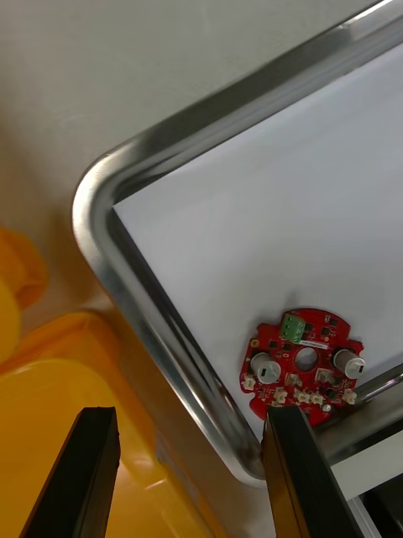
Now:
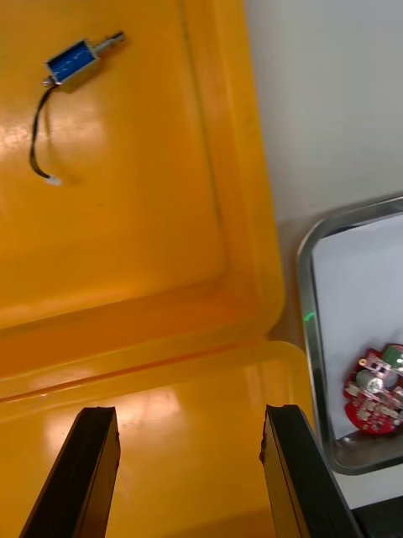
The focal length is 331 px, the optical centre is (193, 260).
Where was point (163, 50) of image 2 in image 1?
out of view
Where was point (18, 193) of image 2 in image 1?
out of view
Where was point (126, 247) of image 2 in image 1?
out of view
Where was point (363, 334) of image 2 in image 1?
[244, 308]
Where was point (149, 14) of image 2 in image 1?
out of view
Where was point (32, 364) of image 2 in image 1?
out of view
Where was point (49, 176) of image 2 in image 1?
out of view
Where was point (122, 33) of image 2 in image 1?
out of view
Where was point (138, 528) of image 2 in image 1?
out of view
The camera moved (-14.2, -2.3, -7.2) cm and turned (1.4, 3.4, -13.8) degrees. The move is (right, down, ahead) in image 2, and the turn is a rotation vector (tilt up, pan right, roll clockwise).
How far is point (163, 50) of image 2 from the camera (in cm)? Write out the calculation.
Match in image 1: out of view, so can't triangulate
Depth by eye ≈ 21.7 cm
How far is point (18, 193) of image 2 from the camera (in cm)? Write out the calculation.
Match in image 1: out of view, so can't triangulate
Depth by eye ≈ 23.2 cm
